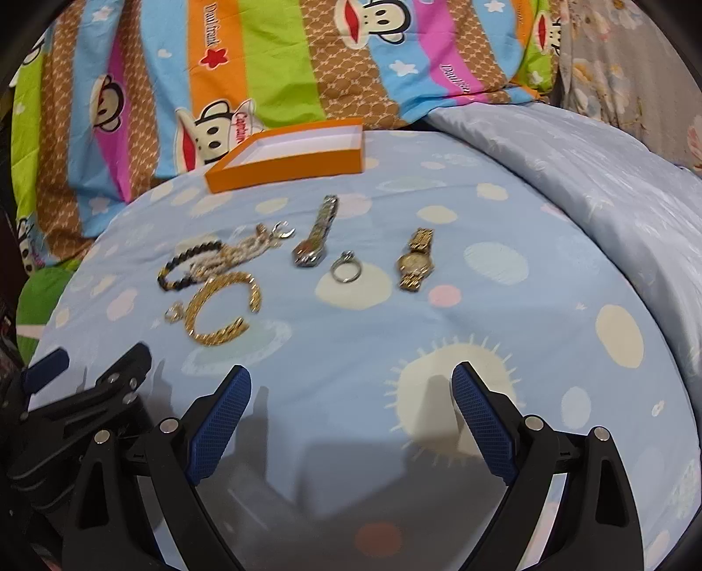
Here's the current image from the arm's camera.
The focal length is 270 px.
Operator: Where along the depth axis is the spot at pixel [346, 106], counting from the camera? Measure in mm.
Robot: 465 millimeters.
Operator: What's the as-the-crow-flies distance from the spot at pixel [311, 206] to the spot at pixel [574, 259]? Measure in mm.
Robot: 245 millimeters.
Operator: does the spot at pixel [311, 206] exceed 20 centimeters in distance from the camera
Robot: Yes.
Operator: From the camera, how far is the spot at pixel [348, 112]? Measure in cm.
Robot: 46.2 centimeters.
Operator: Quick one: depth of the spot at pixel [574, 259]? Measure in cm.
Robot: 17.0 centimeters.
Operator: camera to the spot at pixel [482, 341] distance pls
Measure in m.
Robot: 0.137 meters.
